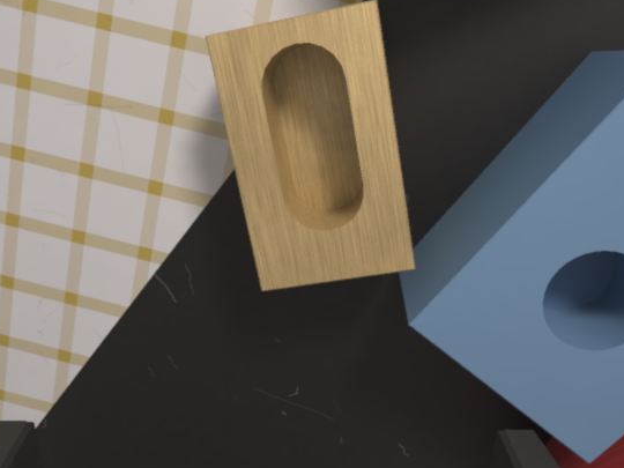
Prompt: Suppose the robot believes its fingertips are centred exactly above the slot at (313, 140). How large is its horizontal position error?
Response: ~0.068 m

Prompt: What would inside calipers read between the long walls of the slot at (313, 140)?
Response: ~0.027 m

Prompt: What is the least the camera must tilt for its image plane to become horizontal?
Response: ~17°

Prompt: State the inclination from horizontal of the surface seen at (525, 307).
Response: ~0°

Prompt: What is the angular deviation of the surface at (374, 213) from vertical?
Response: ~90°

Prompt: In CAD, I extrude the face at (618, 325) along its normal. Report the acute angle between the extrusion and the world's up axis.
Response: ~90°

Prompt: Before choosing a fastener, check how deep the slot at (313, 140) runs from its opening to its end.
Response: ~0.029 m

